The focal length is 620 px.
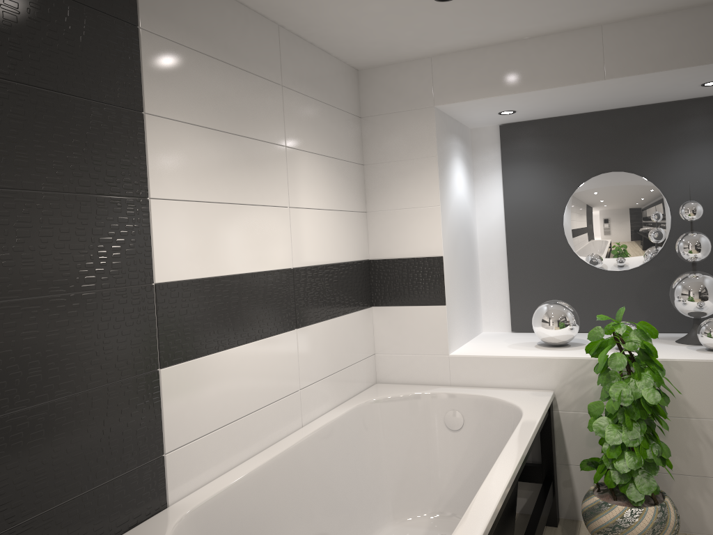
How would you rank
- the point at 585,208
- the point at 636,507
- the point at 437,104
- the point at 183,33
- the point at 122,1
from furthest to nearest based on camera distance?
the point at 585,208 > the point at 437,104 > the point at 636,507 > the point at 183,33 > the point at 122,1

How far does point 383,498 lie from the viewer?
126 inches

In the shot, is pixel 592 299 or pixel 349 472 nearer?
pixel 349 472

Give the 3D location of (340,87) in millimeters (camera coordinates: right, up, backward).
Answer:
(-87, 883, -3413)

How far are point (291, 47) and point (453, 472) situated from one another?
7.60 feet

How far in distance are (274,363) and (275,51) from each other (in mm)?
1393

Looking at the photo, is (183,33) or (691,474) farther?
(691,474)

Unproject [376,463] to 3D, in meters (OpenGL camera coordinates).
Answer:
(0.10, -1.12, -3.21)

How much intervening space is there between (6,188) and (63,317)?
1.23 ft

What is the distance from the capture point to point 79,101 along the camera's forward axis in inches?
70.2

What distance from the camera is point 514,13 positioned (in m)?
2.88

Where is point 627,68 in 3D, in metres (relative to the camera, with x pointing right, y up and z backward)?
(1.34, 0.88, -3.05)

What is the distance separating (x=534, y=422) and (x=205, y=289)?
152 centimetres

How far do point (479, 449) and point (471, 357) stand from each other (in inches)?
19.3

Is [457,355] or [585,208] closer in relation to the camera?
[457,355]

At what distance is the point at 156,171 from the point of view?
205cm

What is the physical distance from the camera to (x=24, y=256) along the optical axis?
1.59 metres

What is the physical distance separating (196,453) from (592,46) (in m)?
2.64

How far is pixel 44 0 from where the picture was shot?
66.6 inches

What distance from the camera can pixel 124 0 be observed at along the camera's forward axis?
77.4 inches

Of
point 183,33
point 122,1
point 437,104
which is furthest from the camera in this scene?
point 437,104

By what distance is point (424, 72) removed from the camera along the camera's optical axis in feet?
11.4

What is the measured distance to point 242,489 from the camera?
2238mm
